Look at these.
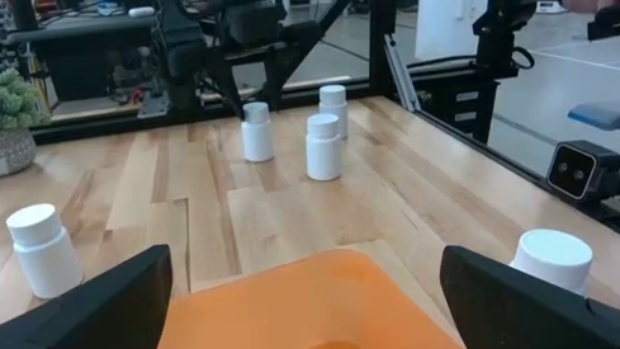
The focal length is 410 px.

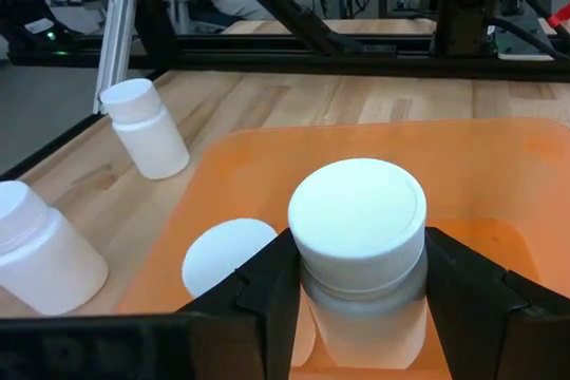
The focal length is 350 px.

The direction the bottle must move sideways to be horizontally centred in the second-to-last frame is right.
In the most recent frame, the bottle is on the left.
